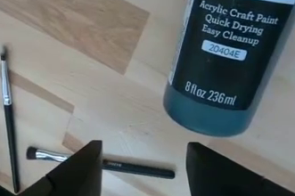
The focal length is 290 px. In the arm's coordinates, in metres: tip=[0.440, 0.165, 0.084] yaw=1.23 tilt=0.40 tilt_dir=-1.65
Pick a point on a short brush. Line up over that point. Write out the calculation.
Short brush: pixel (138, 169)
Going straight down, the gripper lands at: (173, 102)
Offset right in the image ≈ -0.029 m
Offset up in the image ≈ -0.082 m
Image right, in the arm's axes = (cos(yaw), sin(yaw)) = (cos(1.23), sin(1.23)) = (0.334, 0.942)
Image up, in the arm's axes = (-sin(yaw), cos(yaw)) = (-0.942, 0.334)
Move = offset right × image right + offset up × image up = -0.029 × (0.334, 0.942) + (-0.082) × (-0.942, 0.334) = (0.068, -0.055) m
New position = tip + move = (0.440, 0.165) + (0.068, -0.055) = (0.508, 0.110) m
Distance to move = √(0.068² + (-0.055)²) = 0.087 m
Lined up to begin with (within 0.02 m)? 0.087 ≥ 0.02, so no
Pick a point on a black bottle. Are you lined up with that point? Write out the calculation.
Black bottle: pixel (238, 22)
Going straight down, the gripper lands at: (173, 102)
Offset right in the image ≈ 0.023 m
Offset up in the image ≈ 0.042 m
Image right, in the arm's axes = (cos(yaw), sin(yaw)) = (cos(1.23), sin(1.23)) = (0.334, 0.942)
Image up, in the arm's axes = (-sin(yaw), cos(yaw)) = (-0.942, 0.334)
Move = offset right × image right + offset up × image up = 0.023 × (0.334, 0.942) + 0.042 × (-0.942, 0.334) = (-0.032, 0.036) m
New position = tip + move = (0.440, 0.165) + (-0.032, 0.036) = (0.408, 0.201) m
Distance to move = √((-0.032)² + 0.036²) = 0.048 m
Lined up (within 0.02 m)? 0.048 ≥ 0.02, so no
